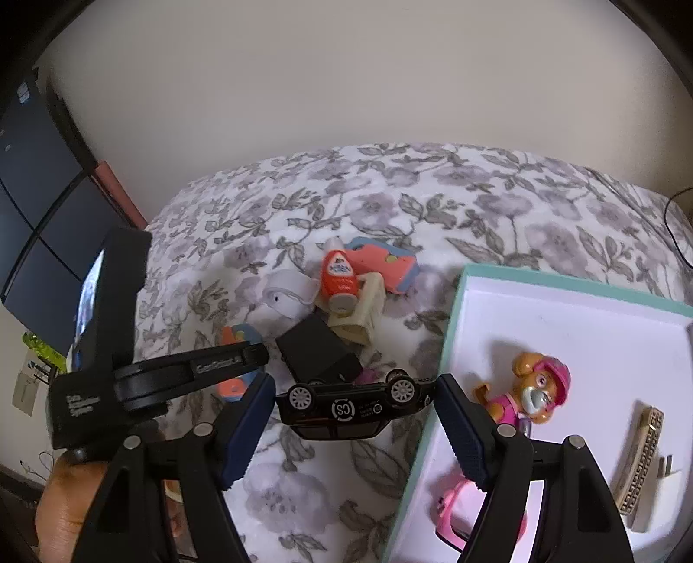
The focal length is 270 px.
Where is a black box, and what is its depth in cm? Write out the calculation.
Position in the image: (314, 352)
Edge pixels: (292, 374), (342, 340)
Apparent size = √((342 - 292)² + (374 - 340)²) = 60 px
Physical size ≈ 3.9 cm
Distance = focal length × physical size / apparent size = 270 × 3.9 / 60 = 17.6 cm
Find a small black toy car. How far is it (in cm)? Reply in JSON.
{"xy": [318, 411], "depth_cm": 10.5}
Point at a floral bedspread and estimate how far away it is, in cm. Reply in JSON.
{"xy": [458, 206], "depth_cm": 26.6}
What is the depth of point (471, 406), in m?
0.085
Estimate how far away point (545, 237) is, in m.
0.210
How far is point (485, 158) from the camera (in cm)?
31.0
